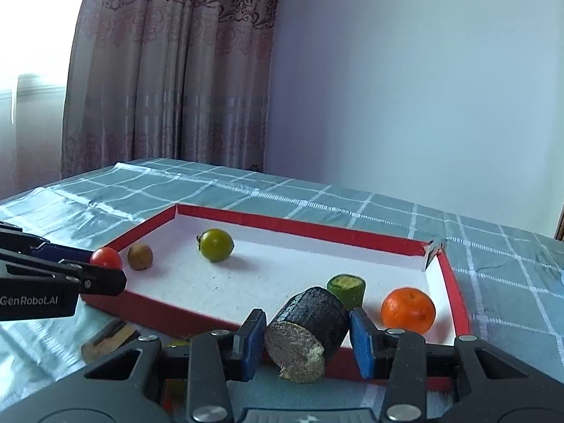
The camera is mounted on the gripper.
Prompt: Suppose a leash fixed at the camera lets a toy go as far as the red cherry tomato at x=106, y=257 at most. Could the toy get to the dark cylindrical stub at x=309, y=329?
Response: yes

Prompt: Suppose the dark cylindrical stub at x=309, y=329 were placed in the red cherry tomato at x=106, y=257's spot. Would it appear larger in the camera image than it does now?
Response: no

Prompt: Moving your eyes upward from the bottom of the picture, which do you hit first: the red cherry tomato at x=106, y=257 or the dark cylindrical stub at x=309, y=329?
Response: the dark cylindrical stub

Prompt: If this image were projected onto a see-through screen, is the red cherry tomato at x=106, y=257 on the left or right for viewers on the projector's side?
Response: left

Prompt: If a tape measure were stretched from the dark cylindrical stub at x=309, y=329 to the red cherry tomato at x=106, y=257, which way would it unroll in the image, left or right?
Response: left

